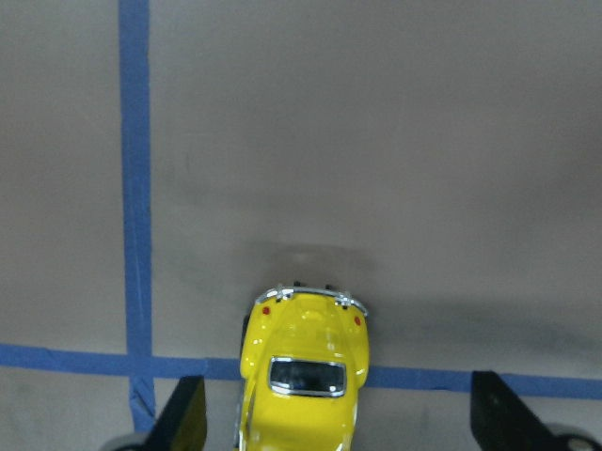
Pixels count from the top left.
Checking: how far is the surface at (71, 226) from my camera right now in centimetres?
16.3 cm.

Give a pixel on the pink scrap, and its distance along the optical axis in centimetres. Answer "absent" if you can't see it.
absent

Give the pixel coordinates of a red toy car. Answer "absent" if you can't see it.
absent

